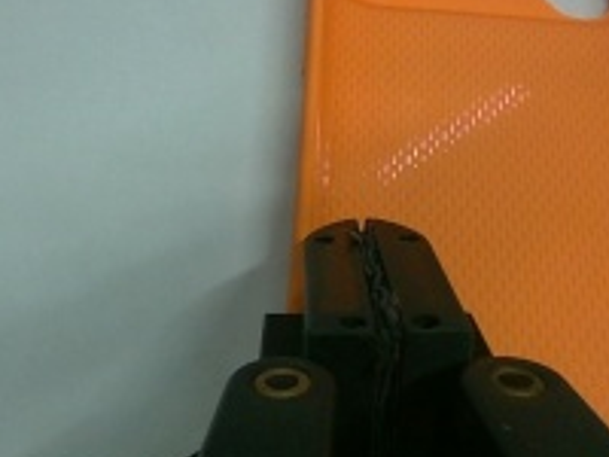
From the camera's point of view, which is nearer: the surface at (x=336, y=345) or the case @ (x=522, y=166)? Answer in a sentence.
It looks like the surface at (x=336, y=345) is nearer.
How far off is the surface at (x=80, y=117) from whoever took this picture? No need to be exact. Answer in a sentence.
It's roughly 13 centimeters from the lens.
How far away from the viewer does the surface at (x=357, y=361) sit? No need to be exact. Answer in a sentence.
I'd estimate 7 centimeters.
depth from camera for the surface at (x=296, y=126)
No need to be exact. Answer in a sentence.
It's roughly 13 centimeters from the lens.
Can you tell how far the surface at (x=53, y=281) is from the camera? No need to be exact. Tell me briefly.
Depth: 12 centimeters.
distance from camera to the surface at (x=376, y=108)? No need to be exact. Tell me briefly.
Depth: 13 centimeters.
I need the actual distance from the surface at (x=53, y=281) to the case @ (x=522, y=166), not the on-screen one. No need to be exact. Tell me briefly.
Around 9 centimeters.
